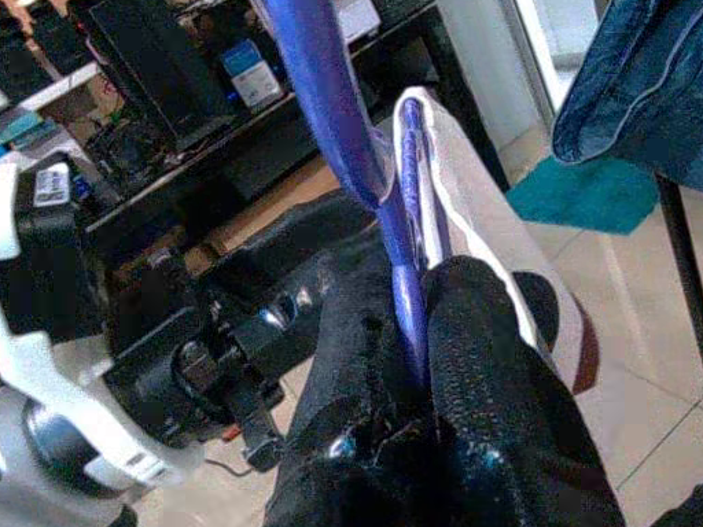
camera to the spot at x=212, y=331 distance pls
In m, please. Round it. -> 0.16 metres
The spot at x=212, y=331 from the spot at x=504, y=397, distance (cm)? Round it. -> 11 centimetres
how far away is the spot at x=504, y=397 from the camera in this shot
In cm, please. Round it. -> 6 centimetres
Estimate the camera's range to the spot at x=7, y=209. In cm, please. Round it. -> 13 centimetres
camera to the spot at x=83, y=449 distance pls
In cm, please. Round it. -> 17 centimetres
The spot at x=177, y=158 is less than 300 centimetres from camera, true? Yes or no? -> Yes
